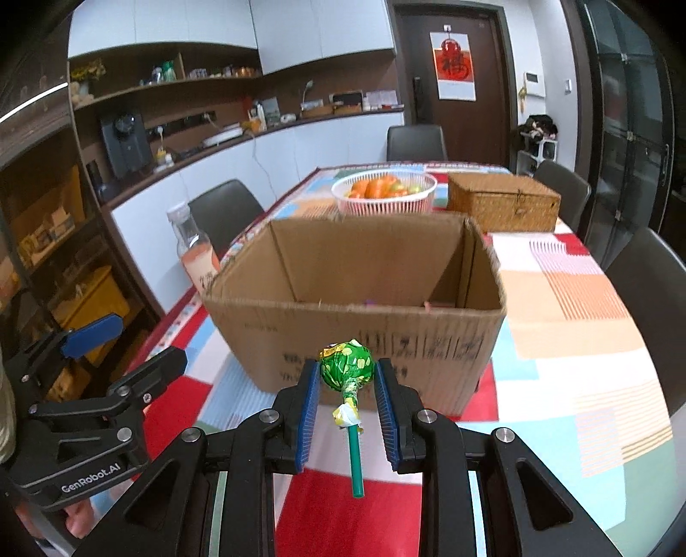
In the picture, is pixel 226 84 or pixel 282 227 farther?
pixel 226 84

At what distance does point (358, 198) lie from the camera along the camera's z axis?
0.542 meters

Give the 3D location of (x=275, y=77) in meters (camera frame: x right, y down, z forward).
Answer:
(-0.625, -1.916, 1.675)

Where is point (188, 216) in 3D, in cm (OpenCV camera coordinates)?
(-25.4, -12.7, 35.6)

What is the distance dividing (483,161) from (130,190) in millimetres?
2598

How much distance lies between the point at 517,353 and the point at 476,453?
27.8 cm

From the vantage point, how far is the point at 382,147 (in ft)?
5.729

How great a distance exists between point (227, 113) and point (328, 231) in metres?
2.108

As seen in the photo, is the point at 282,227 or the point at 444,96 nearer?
the point at 282,227

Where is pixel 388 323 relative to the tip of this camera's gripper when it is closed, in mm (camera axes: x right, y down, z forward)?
(24, -19, 31)

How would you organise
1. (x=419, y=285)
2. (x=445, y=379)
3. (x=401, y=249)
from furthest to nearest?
(x=419, y=285), (x=401, y=249), (x=445, y=379)

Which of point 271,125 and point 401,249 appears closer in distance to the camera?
point 401,249

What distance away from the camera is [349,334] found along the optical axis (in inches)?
6.94

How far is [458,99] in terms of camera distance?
166.5cm

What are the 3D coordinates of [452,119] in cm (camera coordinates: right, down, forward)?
(92.5, -154.3, 181.1)

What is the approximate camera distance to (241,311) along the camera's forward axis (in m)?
0.191

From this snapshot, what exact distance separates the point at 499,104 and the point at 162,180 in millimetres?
2531

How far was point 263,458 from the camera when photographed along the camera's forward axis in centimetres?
5.8

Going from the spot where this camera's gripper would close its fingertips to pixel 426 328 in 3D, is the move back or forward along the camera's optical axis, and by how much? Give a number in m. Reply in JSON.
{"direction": "forward", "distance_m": 0.026}

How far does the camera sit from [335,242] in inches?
11.86

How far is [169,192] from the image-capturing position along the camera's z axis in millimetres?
881

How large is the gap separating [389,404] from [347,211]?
541 millimetres

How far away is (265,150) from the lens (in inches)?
59.72

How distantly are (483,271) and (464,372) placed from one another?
85 millimetres

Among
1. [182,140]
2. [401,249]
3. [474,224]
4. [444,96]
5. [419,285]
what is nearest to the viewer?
[474,224]

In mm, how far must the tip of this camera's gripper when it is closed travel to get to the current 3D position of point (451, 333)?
69

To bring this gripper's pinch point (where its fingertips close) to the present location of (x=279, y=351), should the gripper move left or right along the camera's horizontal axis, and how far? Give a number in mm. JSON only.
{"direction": "left", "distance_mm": 58}
